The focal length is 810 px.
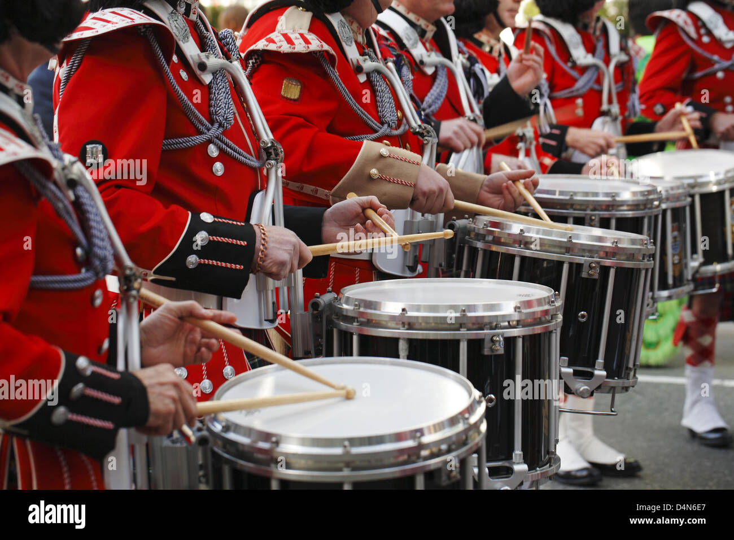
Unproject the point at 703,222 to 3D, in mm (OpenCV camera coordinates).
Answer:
(1695, -238, 4066)

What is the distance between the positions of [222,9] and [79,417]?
8.67 metres

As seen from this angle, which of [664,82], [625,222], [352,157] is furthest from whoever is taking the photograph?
[664,82]

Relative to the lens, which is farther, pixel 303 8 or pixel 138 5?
pixel 303 8

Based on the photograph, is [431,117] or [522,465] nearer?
[522,465]

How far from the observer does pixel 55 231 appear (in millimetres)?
1388

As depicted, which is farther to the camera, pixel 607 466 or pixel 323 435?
pixel 607 466

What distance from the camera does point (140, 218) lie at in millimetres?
1791

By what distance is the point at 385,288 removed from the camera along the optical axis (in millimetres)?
2256

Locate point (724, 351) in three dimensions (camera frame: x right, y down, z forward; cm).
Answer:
(301, 69, 679)

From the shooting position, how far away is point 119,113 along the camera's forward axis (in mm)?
1808

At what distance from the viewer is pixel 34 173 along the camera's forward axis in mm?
1299

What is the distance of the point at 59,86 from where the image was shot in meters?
1.84

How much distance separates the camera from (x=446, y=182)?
2697 mm

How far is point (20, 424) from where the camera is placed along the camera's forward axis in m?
1.24

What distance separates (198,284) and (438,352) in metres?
0.59

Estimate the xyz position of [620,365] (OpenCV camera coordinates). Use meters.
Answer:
(0.87, 0.33, 2.78)

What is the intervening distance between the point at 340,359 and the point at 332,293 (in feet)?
1.38

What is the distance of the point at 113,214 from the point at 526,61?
254 centimetres

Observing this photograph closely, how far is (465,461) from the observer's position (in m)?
1.42

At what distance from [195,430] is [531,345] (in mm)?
938

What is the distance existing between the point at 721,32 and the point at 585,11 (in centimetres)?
88

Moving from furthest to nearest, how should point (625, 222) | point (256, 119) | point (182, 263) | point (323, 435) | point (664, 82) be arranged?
1. point (664, 82)
2. point (625, 222)
3. point (256, 119)
4. point (182, 263)
5. point (323, 435)
